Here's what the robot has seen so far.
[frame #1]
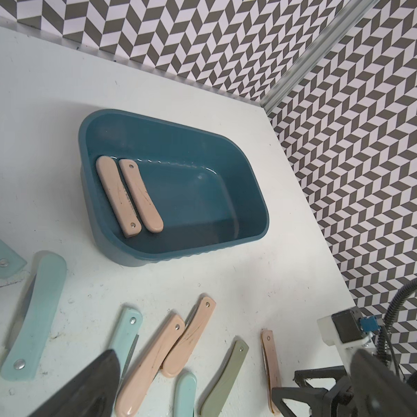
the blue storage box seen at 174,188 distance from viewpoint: 0.361 metres
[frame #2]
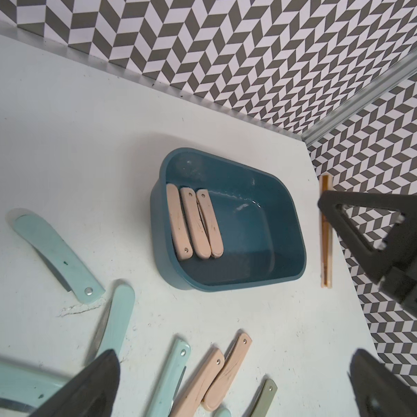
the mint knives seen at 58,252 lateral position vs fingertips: 0.156 metres left
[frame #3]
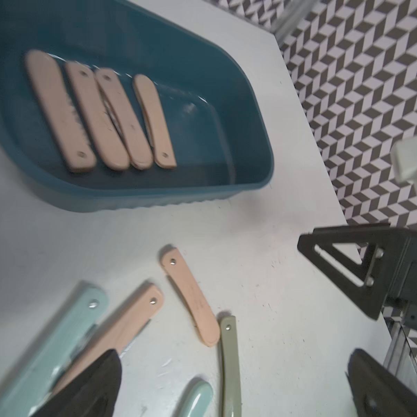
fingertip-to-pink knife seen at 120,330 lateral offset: 0.084 metres left
